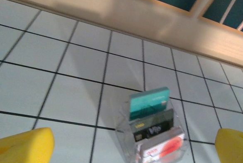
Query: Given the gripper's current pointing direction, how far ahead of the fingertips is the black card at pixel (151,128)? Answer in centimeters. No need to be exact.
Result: Around 14 centimeters forward.
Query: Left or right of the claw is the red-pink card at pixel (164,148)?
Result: I'd say right.
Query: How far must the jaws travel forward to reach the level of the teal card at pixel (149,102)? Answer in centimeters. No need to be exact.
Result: Close to 17 centimeters.
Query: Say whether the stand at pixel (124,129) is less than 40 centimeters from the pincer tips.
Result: yes
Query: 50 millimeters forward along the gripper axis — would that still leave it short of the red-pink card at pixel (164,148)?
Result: yes
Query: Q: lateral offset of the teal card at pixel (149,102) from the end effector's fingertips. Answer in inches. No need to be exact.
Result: That's 1 inch to the right.
